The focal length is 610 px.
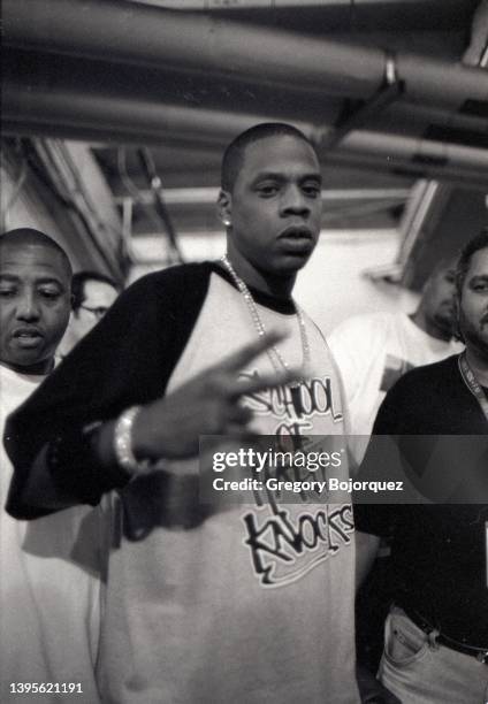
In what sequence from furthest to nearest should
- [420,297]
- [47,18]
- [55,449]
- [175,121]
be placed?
[420,297]
[175,121]
[47,18]
[55,449]

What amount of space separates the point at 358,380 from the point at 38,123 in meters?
0.81

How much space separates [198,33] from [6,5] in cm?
33

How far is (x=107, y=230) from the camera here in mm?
1577

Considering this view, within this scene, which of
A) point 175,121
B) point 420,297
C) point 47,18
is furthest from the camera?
point 420,297

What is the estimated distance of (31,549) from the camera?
2.67ft

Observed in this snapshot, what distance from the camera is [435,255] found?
5.54 feet

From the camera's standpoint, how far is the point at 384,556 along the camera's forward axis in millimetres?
1034

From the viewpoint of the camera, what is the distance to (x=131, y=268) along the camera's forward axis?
1605 millimetres

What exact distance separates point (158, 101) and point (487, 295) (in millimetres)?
737

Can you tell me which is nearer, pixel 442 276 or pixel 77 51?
pixel 77 51

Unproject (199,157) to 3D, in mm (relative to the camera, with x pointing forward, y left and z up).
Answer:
(1572, 115, 507)

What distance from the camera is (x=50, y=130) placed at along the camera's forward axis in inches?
48.4

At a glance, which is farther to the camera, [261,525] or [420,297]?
[420,297]

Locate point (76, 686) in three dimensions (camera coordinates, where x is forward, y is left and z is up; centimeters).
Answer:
(78, 22, -43)

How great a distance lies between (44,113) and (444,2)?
81cm

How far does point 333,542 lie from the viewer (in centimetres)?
72

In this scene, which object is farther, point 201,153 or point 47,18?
point 201,153

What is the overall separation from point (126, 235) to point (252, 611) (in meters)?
1.23

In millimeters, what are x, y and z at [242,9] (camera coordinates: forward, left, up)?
(1177, 3, 666)

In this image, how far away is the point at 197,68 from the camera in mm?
1138

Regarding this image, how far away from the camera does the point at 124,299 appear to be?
64cm

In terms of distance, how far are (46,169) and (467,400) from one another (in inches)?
42.0
